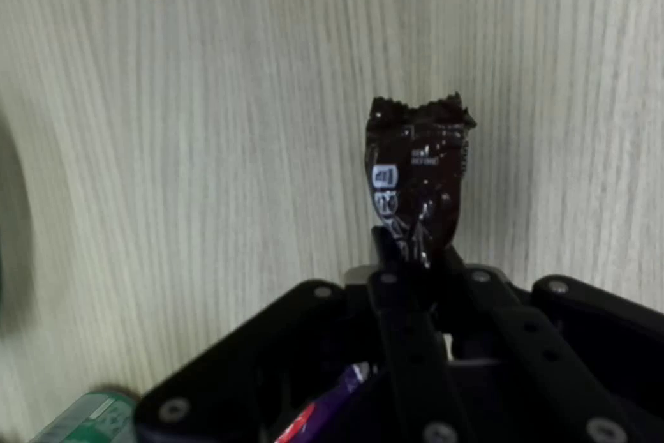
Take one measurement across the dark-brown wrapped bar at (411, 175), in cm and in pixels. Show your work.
True span ≈ 2.8 cm
Opposite edges: (365, 167), (461, 184)
Apparent span = √((461 − 365)² + (184 − 167)²) = 97 px
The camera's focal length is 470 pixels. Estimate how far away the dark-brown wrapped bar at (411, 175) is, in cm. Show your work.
Distance = focal length × true span / apparent span = 470 × 2.8 / 97 = 13.6 cm
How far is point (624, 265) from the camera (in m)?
0.20
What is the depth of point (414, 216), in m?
0.14
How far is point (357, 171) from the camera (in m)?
0.21
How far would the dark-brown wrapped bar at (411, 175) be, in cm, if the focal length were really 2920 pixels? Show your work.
Distance = focal length × true span / apparent span = 2920 × 2.8 / 97 = 84.3 cm
